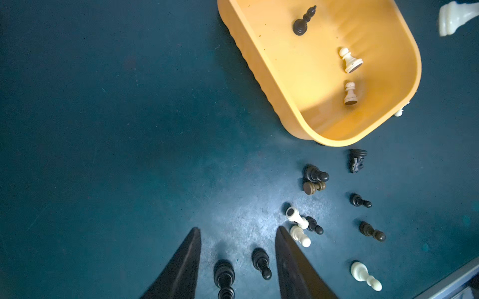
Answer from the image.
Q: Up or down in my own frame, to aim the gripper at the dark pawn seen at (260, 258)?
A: Down.
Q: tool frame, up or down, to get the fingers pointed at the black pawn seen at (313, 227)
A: Down.
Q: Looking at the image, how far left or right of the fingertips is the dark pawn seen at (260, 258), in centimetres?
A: 2.8 cm to the right.
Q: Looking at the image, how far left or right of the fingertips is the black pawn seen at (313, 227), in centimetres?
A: 9.6 cm to the right.
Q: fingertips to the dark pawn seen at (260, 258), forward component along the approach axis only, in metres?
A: 0.062 m.
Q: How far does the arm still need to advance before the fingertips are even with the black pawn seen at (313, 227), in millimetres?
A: 83 mm.
